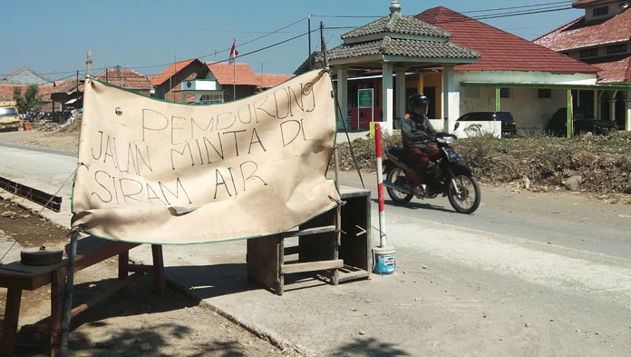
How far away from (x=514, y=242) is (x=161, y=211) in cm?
501

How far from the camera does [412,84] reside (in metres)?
35.0

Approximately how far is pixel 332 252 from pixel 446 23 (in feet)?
109

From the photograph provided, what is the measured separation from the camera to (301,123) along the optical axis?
19.0ft

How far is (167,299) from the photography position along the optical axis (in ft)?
19.0

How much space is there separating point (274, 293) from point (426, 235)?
3.58 m

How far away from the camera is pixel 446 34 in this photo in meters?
28.9

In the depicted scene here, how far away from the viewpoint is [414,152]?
35.7 ft

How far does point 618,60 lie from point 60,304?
44238mm

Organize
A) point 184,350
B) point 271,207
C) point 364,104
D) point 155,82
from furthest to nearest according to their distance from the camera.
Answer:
point 155,82 → point 364,104 → point 271,207 → point 184,350

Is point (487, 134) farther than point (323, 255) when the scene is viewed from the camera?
Yes

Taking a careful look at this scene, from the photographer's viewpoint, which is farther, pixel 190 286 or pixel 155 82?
pixel 155 82

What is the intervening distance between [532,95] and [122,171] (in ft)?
109

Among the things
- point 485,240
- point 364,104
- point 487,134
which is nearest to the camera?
point 485,240

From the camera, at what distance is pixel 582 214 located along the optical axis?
10852 mm

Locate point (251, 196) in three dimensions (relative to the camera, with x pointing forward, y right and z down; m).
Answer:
(5.41, -0.55, 0.16)

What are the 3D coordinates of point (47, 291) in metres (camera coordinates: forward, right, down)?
(6.14, -2.61, 1.09)

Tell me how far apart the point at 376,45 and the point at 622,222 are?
17487 millimetres

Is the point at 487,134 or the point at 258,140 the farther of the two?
the point at 487,134

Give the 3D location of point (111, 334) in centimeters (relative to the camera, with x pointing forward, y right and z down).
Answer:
(487, -158, 120)

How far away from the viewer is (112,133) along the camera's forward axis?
16.5ft

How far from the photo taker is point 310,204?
564 cm

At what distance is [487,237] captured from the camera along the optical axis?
28.1 ft
